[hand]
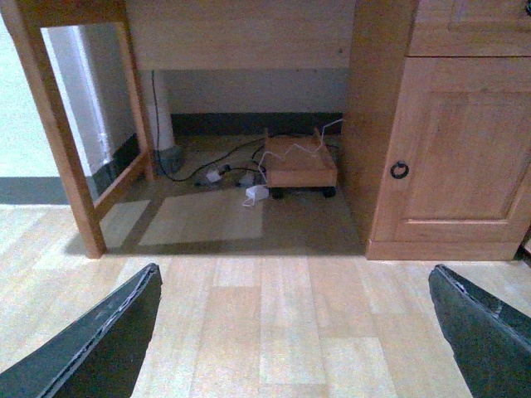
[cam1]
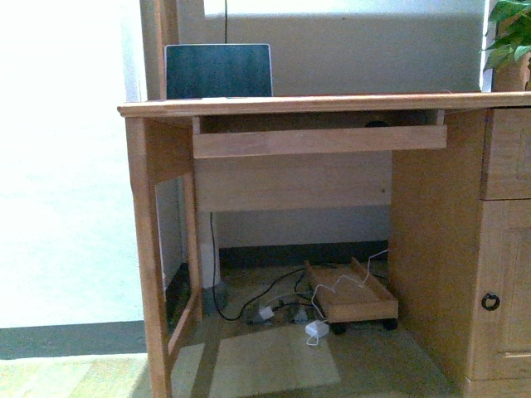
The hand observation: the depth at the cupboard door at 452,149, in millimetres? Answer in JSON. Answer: {"result_mm": 765}
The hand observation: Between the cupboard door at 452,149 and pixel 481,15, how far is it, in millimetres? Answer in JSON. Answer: {"result_mm": 274}
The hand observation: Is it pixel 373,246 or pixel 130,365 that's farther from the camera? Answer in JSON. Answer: {"result": "pixel 373,246"}
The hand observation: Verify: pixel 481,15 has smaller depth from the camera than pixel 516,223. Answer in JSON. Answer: {"result": true}
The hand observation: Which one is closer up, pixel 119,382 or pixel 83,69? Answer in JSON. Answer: {"result": "pixel 119,382"}
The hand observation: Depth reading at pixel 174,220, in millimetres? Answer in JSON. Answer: {"result_mm": 1107}
